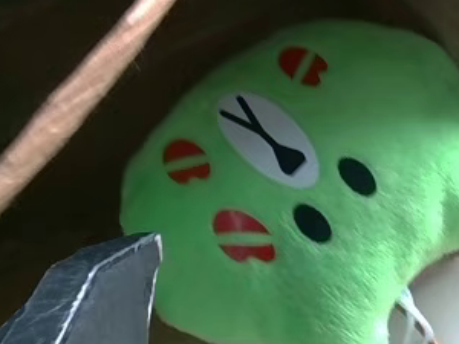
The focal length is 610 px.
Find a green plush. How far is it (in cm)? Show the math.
Location: (334, 162)
Opposite edges: (204, 338), (453, 62)
Apparent size = √((453 − 204)² + (338 − 62)²) = 372 px
True size ≈ 9.9 cm
Depth = focal length × true size / apparent size = 610 × 9.9 / 372 = 16.2 cm
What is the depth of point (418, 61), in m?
0.17
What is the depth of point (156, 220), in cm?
15.4
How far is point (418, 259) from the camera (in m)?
0.14
